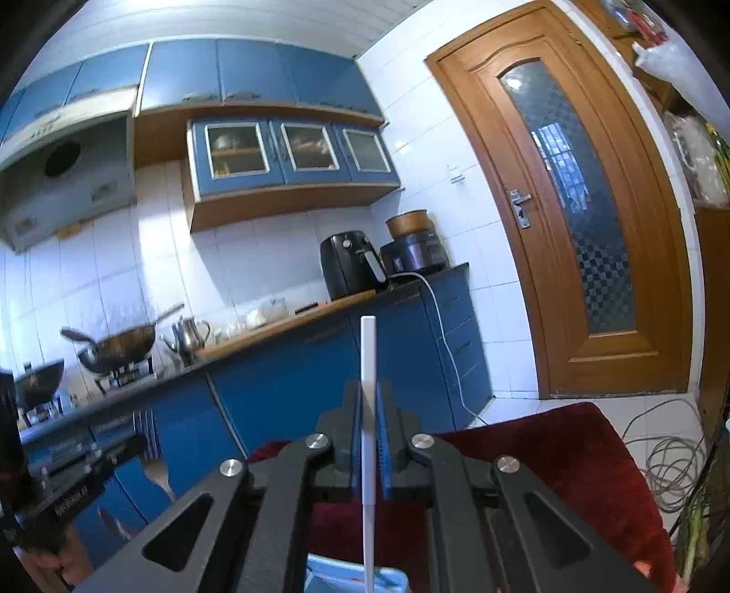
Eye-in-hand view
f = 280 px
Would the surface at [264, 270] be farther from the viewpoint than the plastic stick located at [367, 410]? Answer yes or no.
Yes
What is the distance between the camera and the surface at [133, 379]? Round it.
Approx. 0.64 m
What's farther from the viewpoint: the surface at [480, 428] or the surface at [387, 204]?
The surface at [387, 204]
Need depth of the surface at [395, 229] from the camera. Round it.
Approx. 1.35 m
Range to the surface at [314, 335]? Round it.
Approx. 0.82 m
